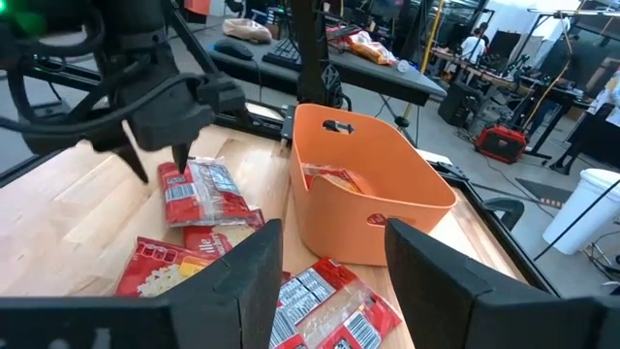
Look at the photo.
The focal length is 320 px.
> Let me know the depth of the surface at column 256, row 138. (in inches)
25.8
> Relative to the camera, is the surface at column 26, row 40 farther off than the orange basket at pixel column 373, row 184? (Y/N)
N
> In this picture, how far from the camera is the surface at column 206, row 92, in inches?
11.0
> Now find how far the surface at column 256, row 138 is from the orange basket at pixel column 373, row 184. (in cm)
25.8
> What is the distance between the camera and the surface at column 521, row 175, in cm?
353.6
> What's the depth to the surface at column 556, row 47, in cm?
363.4
